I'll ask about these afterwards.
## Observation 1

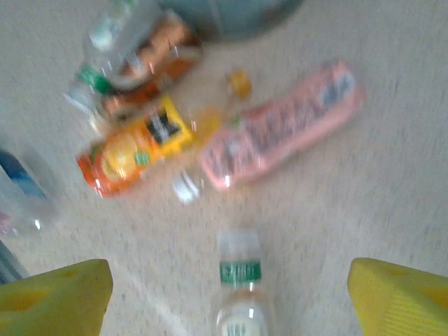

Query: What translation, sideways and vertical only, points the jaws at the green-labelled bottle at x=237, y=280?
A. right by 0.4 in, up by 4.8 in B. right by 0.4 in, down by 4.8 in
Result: B. right by 0.4 in, down by 4.8 in
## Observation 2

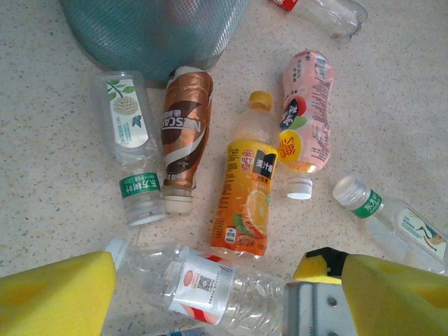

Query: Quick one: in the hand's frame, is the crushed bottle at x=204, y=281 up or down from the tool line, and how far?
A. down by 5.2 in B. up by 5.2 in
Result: A. down by 5.2 in
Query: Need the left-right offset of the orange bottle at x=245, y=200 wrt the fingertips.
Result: Right by 0.7 in.
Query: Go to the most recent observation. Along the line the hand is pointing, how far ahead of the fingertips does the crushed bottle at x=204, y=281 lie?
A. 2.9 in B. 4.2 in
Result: B. 4.2 in
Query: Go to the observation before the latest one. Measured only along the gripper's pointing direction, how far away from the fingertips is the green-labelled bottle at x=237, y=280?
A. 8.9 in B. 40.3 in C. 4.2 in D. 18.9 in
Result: C. 4.2 in
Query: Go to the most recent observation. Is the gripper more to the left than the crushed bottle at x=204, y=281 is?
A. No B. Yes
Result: A. No
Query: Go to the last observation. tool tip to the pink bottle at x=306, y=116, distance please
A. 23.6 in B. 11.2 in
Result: B. 11.2 in
